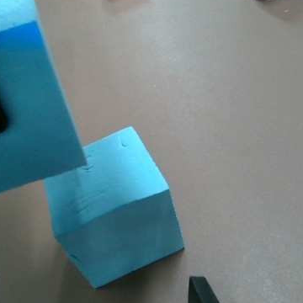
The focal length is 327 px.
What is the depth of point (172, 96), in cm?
32.0
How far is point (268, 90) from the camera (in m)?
0.287
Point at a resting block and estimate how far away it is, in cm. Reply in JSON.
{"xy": [115, 205], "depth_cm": 16.7}
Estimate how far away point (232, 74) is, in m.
0.317
